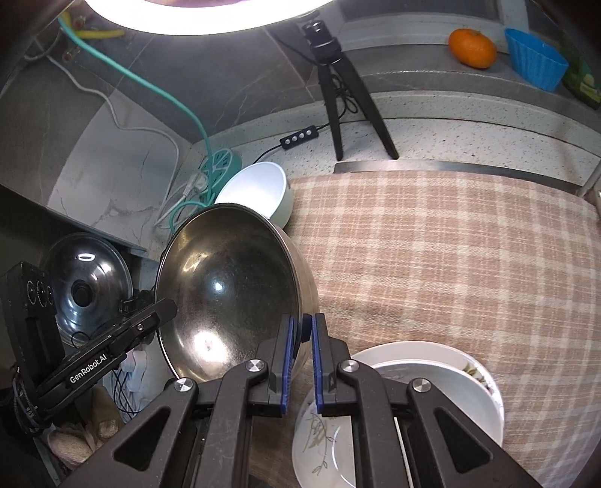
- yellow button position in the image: No yellow button visible
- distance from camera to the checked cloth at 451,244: 19.6 centimeters
